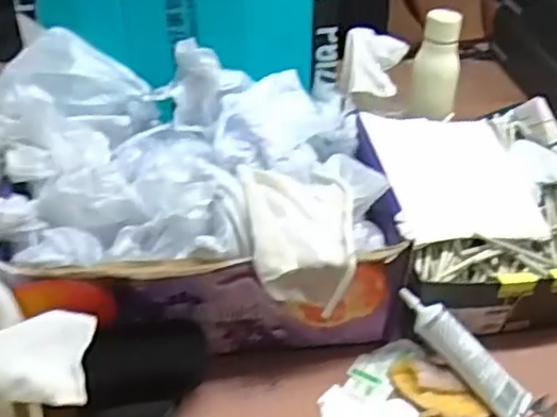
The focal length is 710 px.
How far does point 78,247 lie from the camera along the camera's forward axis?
26.33 inches

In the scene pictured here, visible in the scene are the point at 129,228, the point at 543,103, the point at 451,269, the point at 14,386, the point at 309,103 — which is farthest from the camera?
the point at 543,103

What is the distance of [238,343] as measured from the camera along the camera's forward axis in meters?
0.731

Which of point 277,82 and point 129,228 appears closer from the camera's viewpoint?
point 129,228

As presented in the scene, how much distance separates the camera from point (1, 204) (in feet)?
2.210

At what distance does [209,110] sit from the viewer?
0.810 metres

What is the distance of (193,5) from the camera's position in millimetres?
810

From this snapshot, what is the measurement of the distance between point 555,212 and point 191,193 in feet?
1.536

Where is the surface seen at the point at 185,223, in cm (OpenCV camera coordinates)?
(-8.9, 1.5, 69.5)

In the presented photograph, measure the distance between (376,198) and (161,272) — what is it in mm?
229

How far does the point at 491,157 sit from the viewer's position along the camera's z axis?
901mm

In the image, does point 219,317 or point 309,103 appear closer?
point 219,317

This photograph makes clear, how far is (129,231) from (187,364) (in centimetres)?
13.8

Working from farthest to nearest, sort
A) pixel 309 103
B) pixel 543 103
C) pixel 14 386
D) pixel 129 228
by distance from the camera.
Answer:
pixel 543 103 → pixel 309 103 → pixel 129 228 → pixel 14 386

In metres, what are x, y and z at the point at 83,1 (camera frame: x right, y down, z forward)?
(-0.214, -0.228, 0.801)

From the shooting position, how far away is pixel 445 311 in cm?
71.2

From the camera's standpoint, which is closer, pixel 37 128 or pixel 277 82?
pixel 37 128

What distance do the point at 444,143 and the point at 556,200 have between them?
16.1 centimetres

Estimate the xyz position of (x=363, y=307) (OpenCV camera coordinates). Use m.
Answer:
(0.088, 0.103, 0.725)

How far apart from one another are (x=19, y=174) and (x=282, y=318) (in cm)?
29.5

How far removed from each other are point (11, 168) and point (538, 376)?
613 mm

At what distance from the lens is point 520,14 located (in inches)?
49.70

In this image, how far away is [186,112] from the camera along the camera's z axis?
0.799 m
